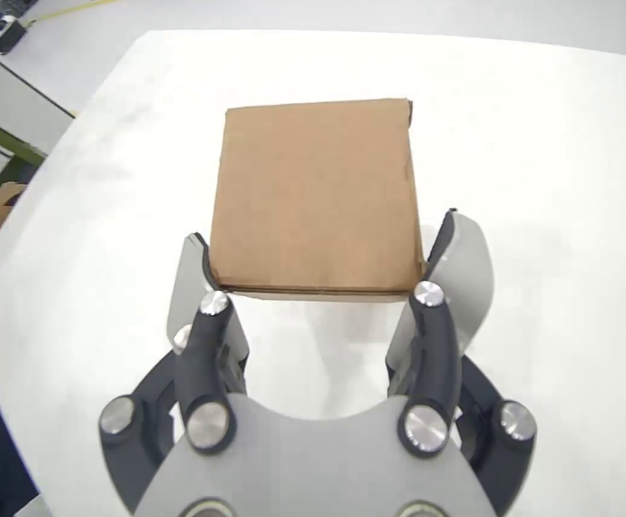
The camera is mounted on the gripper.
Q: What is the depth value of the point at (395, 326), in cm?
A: 21.0 centimetres
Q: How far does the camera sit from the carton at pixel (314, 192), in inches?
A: 4.1 inches
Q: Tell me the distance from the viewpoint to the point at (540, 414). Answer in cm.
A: 16.5 centimetres
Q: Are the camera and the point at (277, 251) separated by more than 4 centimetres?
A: yes
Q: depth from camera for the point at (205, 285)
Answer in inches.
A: 3.9 inches
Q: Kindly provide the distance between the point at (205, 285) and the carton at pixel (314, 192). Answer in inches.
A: 1.9 inches
